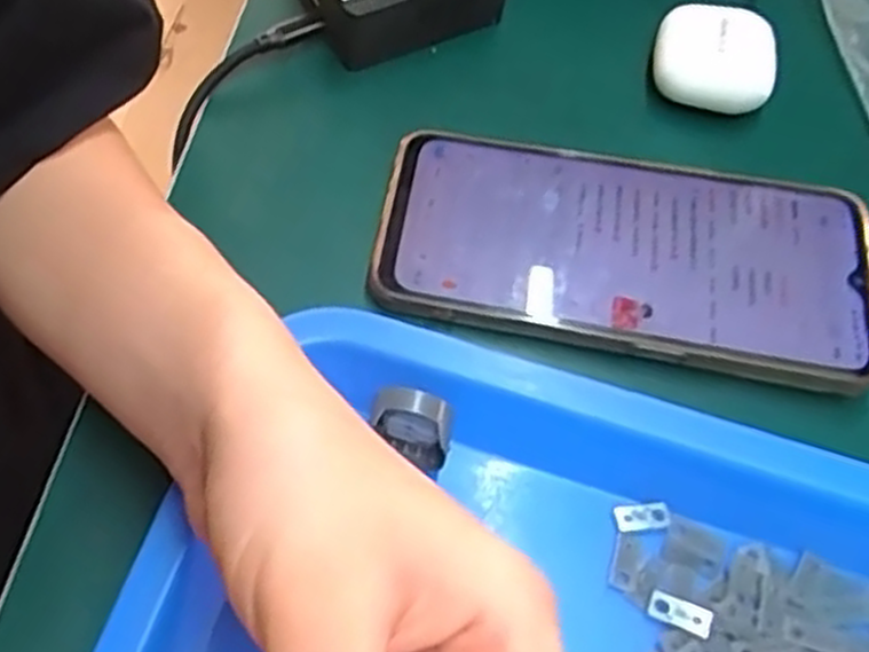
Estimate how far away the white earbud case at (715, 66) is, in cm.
36.9
